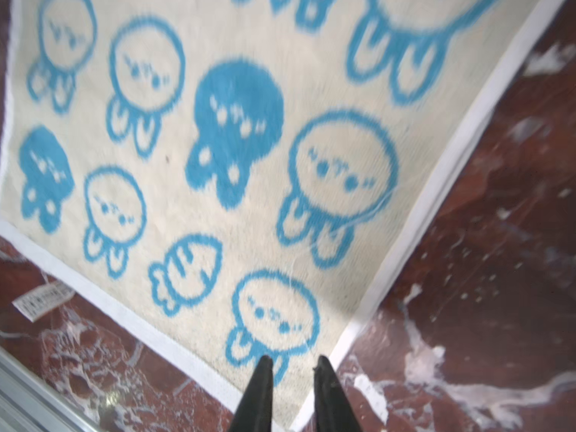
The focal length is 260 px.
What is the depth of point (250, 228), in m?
0.138
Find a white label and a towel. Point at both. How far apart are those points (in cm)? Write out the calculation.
White label: at (43, 300), depth ≈ 17.3 cm
Towel: at (211, 148), depth ≈ 13.6 cm
Difference across the image ≈ 15.1 cm
Depth difference = 17.3 − 13.6 = 3.7 cm
Straight-line distance = √(difference across the image² + depth difference²) = √(15.1² + 3.7²) = 15.5 cm
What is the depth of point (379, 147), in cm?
11.6
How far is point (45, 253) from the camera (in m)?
0.191
